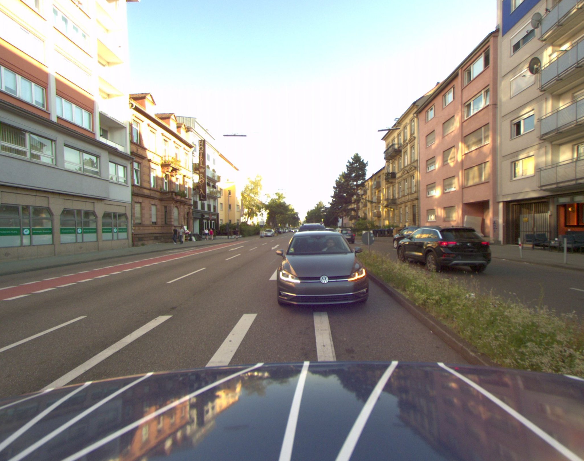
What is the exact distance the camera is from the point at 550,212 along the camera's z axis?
14.2 metres

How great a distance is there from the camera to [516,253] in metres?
14.0

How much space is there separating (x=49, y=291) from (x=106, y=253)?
1316cm

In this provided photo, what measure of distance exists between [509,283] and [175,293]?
9.58 meters

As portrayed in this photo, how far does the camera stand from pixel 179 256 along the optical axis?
17.5m

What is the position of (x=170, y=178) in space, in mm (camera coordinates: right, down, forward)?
(-14075, -6036, 31276)

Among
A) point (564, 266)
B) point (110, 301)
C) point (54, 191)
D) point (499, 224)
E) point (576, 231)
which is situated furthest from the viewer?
point (499, 224)

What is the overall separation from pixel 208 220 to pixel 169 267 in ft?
103

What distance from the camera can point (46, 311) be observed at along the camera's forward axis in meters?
6.21

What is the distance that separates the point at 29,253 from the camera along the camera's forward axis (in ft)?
51.2

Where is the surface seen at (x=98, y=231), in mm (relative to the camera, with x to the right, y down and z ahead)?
(-14454, 100, 20482)

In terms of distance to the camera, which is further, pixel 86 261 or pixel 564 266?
pixel 86 261

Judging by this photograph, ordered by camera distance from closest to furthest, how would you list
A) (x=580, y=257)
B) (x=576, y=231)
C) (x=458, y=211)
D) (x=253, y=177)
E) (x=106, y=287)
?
(x=106, y=287), (x=580, y=257), (x=576, y=231), (x=458, y=211), (x=253, y=177)

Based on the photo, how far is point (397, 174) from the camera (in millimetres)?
39018

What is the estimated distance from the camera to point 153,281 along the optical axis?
9374 mm

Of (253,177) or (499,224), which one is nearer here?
(499,224)

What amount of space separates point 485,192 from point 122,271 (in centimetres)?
2396

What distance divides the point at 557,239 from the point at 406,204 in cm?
2152

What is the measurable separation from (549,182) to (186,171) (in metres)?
35.9

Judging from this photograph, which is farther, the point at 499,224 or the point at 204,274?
the point at 499,224

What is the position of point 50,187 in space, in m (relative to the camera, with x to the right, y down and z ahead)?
(-14.33, -2.56, 16.45)

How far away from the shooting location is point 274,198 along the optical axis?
56906mm

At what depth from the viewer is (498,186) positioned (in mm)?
18215
